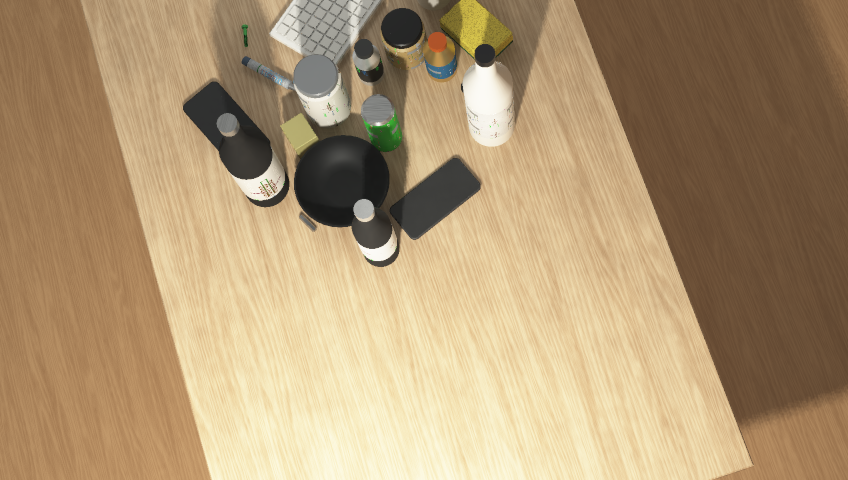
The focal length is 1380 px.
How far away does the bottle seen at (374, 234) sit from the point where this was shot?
about 6.8 feet
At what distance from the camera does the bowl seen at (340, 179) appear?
about 7.4 feet
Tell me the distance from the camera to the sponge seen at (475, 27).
about 7.5 feet
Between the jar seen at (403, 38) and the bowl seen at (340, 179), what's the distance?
about 0.8 feet
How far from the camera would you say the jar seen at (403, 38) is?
about 7.3 feet
